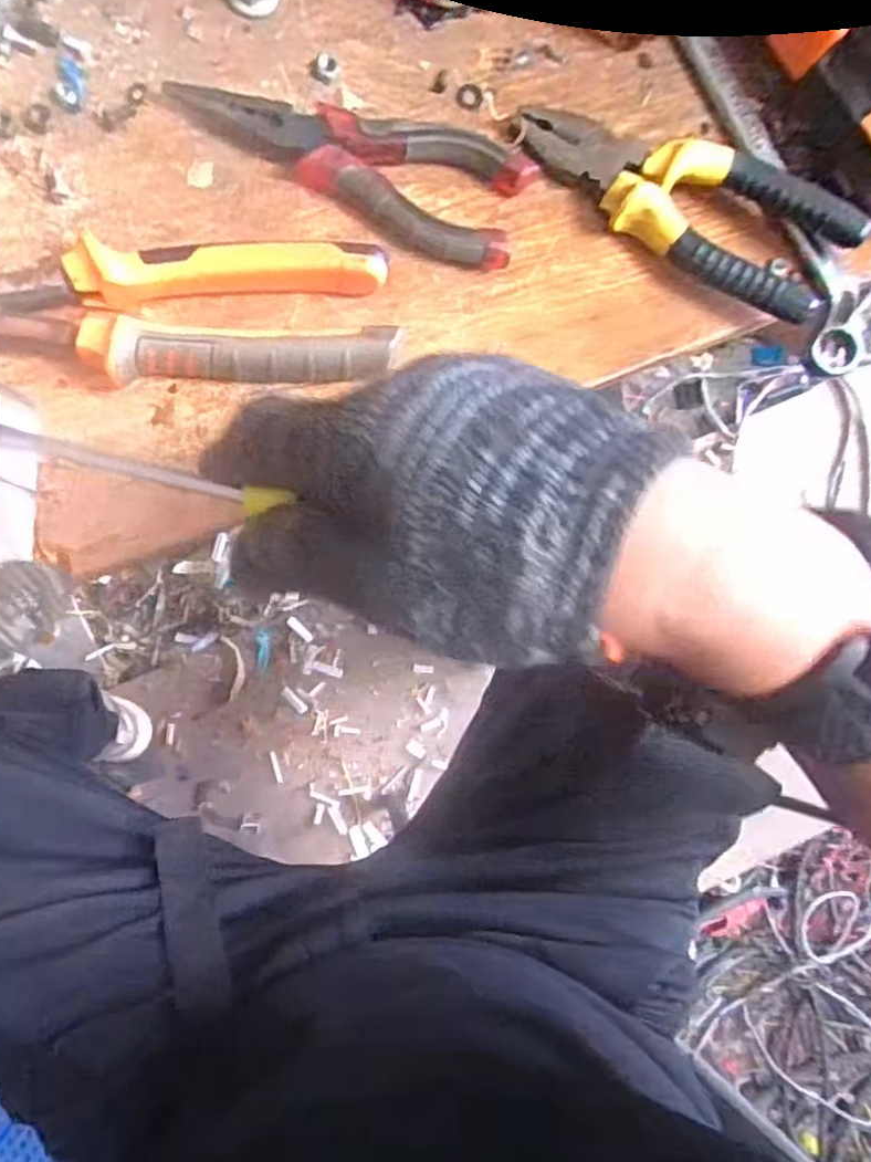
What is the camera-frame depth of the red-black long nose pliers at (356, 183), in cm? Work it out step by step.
Edges: (163, 85), (515, 195)
Real size across the view ~ 15.8 cm
Apparent size = sqrt((515 - 163)**2 + (195 - 85)**2) = 369 px
Focal length ~ 710 px
Depth = focal length * real size / apparent size = 710 * 15.8 / 369 = 30.4 cm
